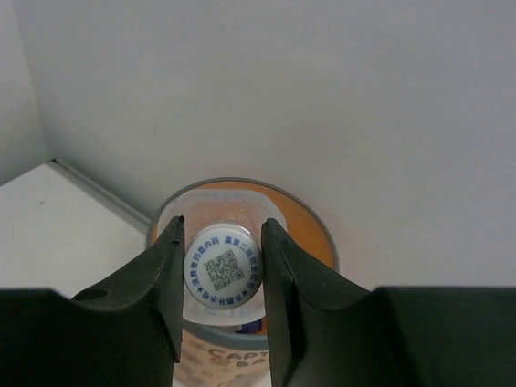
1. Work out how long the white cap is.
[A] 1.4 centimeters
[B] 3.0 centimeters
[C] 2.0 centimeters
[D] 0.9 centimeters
B
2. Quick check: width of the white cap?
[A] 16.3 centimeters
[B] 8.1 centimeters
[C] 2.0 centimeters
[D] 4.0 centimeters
C
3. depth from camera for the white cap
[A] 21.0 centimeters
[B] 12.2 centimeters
B
